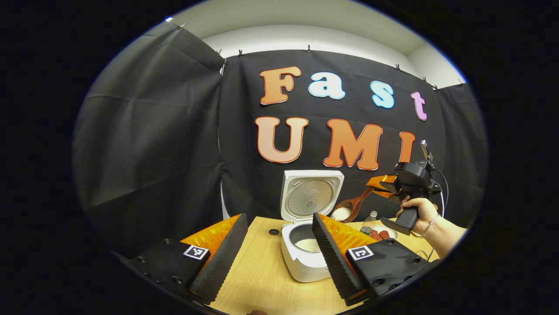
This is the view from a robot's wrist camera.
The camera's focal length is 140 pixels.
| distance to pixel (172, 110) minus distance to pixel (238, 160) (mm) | -423 |
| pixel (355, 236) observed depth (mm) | 84 |
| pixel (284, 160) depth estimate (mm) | 855 |
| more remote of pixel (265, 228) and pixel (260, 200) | pixel (260, 200) |
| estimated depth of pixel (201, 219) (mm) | 723 |
